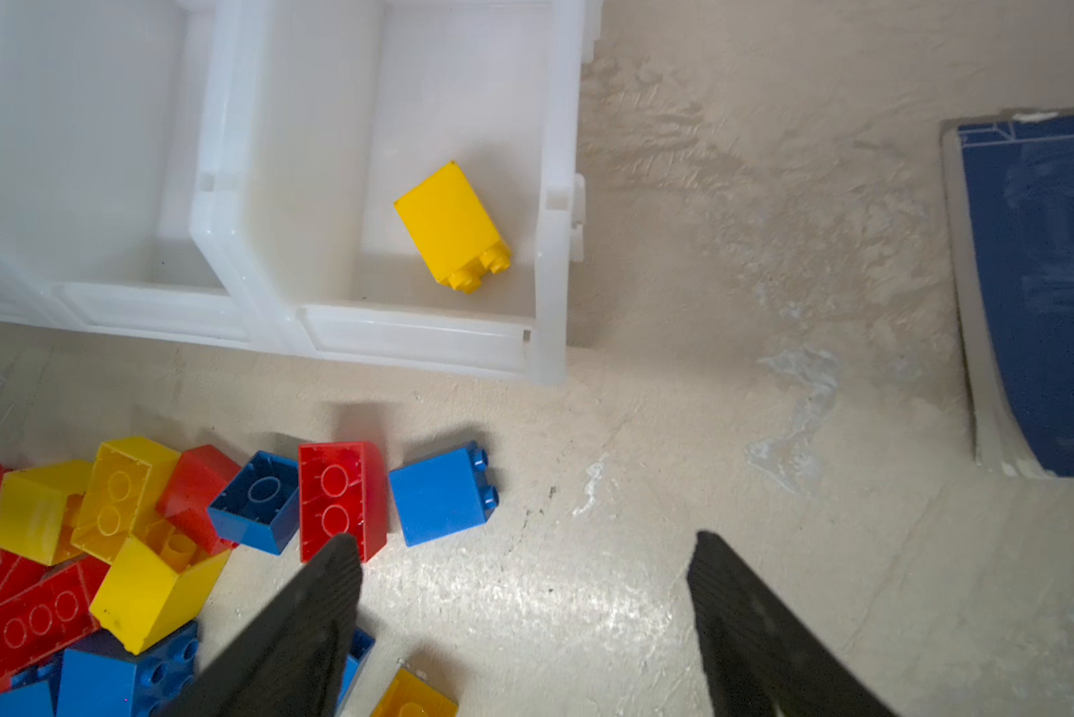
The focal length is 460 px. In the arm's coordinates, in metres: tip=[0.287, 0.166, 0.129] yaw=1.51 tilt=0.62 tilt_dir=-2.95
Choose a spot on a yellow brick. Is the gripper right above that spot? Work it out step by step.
Yellow brick: pixel (136, 462)
Spot straight below the gripper: (566, 459)
Offset right in the image ≈ -0.209 m
Offset up in the image ≈ -0.003 m
Image right, in the arm's axes = (cos(yaw), sin(yaw)) = (cos(1.51), sin(1.51)) = (0.061, 0.998)
Image up, in the arm's axes = (-sin(yaw), cos(yaw)) = (-0.998, 0.061)
Move = offset right × image right + offset up × image up = -0.209 × (0.061, 0.998) + (-0.003) × (-0.998, 0.061) = (-0.010, -0.209) m
Target = tip + move = (0.287, 0.166) + (-0.010, -0.209) = (0.277, -0.043) m
Distance to move = √((-0.010)² + (-0.209)²) = 0.209 m
Lined up (within 0.02 m)? 0.209 ≥ 0.02, so no
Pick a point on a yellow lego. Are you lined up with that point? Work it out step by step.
Yellow lego: pixel (458, 241)
Spot straight below the gripper: (566, 459)
Offset right in the image ≈ -0.039 m
Offset up in the image ≈ 0.087 m
Image right, in the arm's axes = (cos(yaw), sin(yaw)) = (cos(1.51), sin(1.51)) = (0.061, 0.998)
Image up, in the arm's axes = (-sin(yaw), cos(yaw)) = (-0.998, 0.061)
Move = offset right × image right + offset up × image up = -0.039 × (0.061, 0.998) + 0.087 × (-0.998, 0.061) = (-0.089, -0.034) m
Target = tip + move = (0.287, 0.166) + (-0.089, -0.034) = (0.198, 0.132) m
Distance to move = √((-0.089)² + (-0.034)²) = 0.095 m
Lined up (within 0.02 m)? 0.095 ≥ 0.02, so no
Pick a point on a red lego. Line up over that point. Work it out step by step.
Red lego: pixel (341, 468)
Spot straight below the gripper: (566, 459)
Offset right in the image ≈ -0.099 m
Offset up in the image ≈ -0.003 m
Image right, in the arm's axes = (cos(yaw), sin(yaw)) = (cos(1.51), sin(1.51)) = (0.061, 0.998)
Image up, in the arm's axes = (-sin(yaw), cos(yaw)) = (-0.998, 0.061)
Move = offset right × image right + offset up × image up = -0.099 × (0.061, 0.998) + (-0.003) × (-0.998, 0.061) = (-0.003, -0.099) m
Target = tip + move = (0.287, 0.166) + (-0.003, -0.099) = (0.284, 0.067) m
Distance to move = √((-0.003)² + (-0.099)²) = 0.099 m
Lined up to begin with (within 0.02 m)? 0.099 ≥ 0.02, so no
